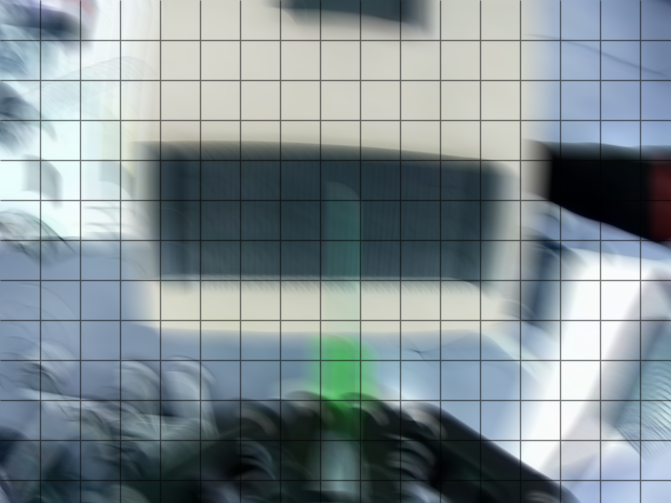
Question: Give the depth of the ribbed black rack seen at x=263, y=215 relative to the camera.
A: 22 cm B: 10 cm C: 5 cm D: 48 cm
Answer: D: 48 cm

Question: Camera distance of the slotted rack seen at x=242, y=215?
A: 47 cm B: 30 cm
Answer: A: 47 cm

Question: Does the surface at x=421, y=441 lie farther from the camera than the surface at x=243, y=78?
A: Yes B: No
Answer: B: No

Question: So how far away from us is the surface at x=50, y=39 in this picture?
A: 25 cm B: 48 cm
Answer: B: 48 cm

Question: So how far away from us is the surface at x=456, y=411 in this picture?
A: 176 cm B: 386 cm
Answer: A: 176 cm

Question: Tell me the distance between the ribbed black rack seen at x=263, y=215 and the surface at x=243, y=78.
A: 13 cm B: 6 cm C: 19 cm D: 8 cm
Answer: C: 19 cm

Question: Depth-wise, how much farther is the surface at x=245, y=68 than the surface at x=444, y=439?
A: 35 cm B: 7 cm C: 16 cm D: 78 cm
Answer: A: 35 cm

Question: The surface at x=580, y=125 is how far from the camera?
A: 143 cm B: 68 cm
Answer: A: 143 cm

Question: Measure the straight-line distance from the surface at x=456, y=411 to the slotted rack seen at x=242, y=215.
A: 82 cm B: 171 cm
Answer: B: 171 cm

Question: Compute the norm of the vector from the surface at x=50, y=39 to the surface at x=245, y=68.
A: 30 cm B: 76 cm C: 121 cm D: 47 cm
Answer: D: 47 cm

